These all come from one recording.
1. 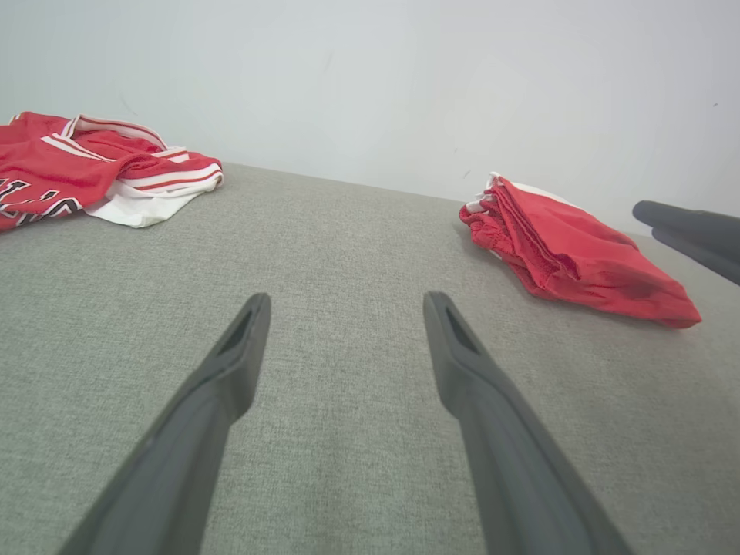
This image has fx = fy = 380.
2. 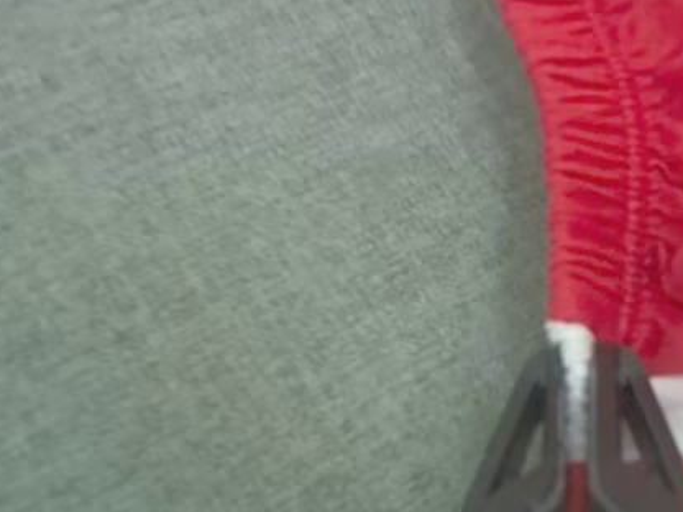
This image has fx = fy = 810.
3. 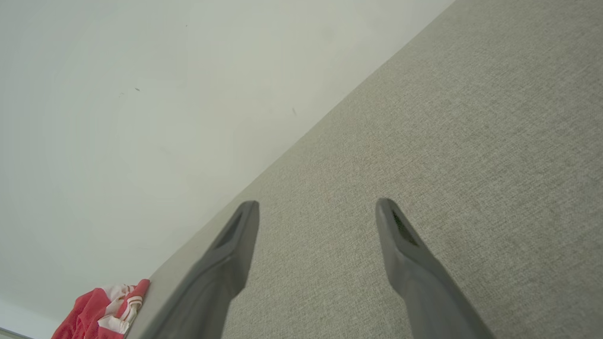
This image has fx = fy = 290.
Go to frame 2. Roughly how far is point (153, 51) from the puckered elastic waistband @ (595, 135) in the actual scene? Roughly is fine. Approximately 7cm.
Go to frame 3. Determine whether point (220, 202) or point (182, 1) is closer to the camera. Point (182, 1).
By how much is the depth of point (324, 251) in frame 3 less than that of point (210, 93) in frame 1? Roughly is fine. 37cm.
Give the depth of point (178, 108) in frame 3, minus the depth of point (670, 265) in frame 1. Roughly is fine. 17cm.
